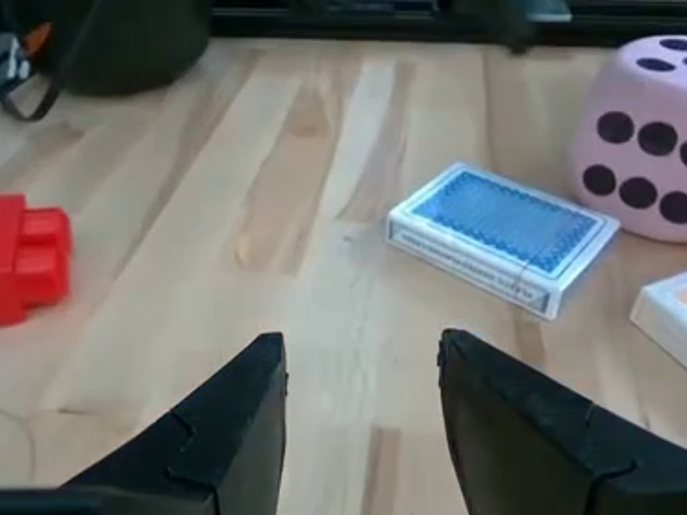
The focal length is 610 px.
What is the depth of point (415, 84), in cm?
46.4
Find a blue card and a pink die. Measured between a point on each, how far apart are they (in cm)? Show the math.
Blue card: at (504, 236), depth: about 27.9 cm
Pink die: at (682, 134), depth: about 26.5 cm
Gap in the image plane: about 8.7 cm
Depth gap = 27.9 - 26.5 = 1.4 cm
Distance = sqrt(gap in the image plane^2 + depth gap^2) = sqrt(8.7^2 + 1.4^2) = 8.8 cm
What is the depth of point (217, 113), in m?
0.435
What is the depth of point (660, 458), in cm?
6.3
